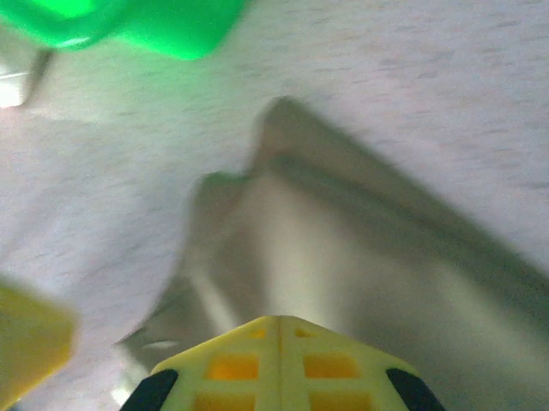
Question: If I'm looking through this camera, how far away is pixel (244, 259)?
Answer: ~19.6 cm

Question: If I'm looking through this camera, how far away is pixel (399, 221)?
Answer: ~16.9 cm

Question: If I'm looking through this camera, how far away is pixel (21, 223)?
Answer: ~35.0 cm

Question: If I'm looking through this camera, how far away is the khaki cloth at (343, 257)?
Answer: ~17.2 cm

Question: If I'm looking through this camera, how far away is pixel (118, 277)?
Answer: ~27.2 cm

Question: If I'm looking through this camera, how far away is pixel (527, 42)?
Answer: ~15.6 cm

